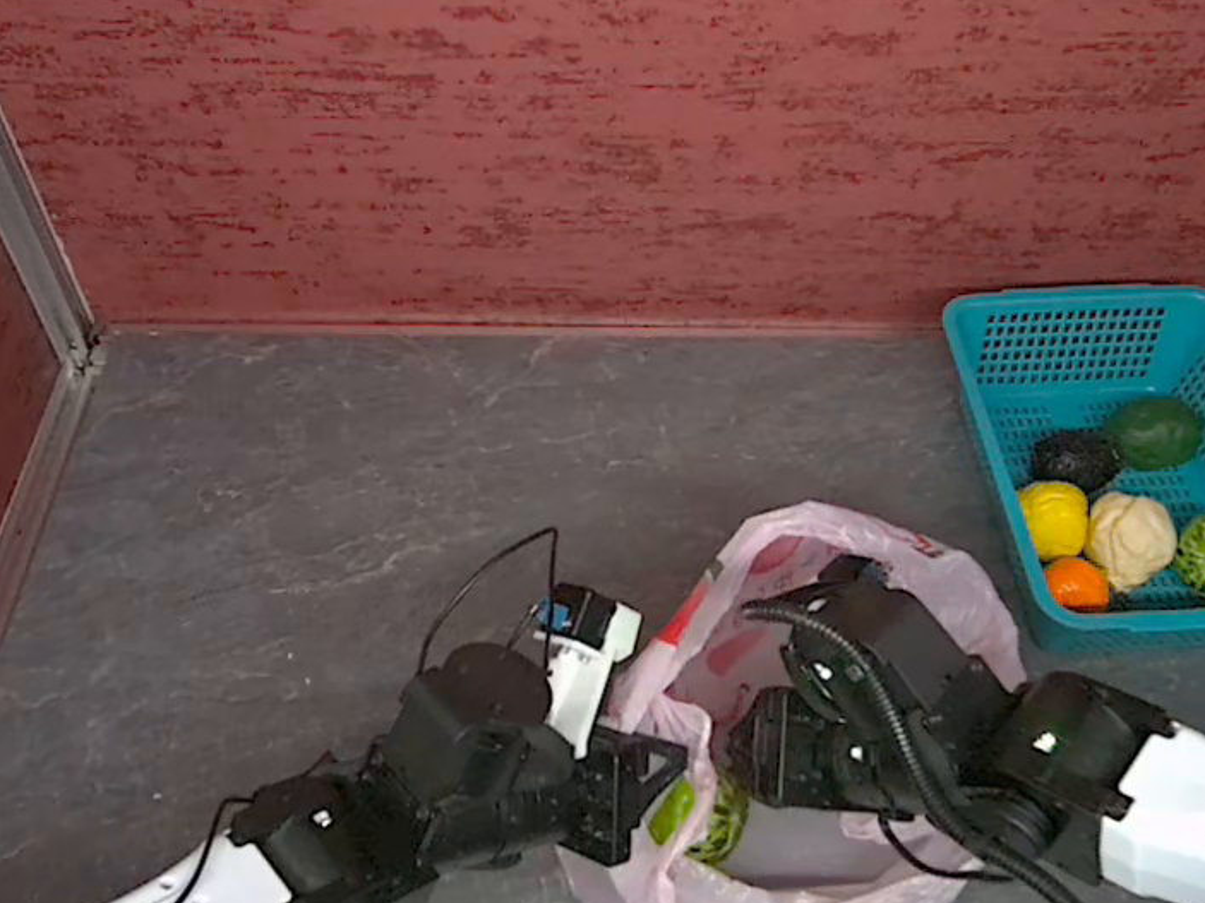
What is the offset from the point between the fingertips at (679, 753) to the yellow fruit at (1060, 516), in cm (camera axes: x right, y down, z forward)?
32.9, -13.4, 25.6
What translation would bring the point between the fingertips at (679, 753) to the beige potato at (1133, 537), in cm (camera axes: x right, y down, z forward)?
38.5, -11.8, 24.5
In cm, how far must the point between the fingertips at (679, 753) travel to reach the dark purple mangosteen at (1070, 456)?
50.8
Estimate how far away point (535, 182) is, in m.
1.126
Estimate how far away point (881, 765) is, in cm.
64.5
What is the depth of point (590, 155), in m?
1.106
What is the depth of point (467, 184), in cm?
112.8
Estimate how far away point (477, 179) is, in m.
1.124
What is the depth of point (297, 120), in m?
1.075
